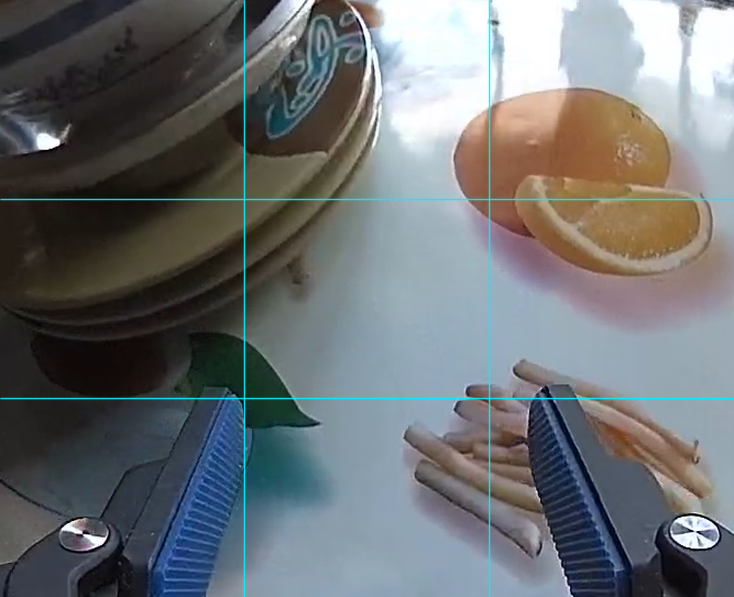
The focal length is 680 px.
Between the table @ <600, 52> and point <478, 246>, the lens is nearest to point <478, 246>.
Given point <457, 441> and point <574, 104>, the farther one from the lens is point <574, 104>.
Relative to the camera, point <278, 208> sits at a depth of 15.8 centimetres.
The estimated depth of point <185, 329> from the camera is 18.4 centimetres.
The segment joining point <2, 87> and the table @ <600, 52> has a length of 19.0 centimetres.
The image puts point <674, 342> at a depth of 15.1 centimetres.
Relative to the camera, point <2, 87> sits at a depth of 13.3 centimetres.
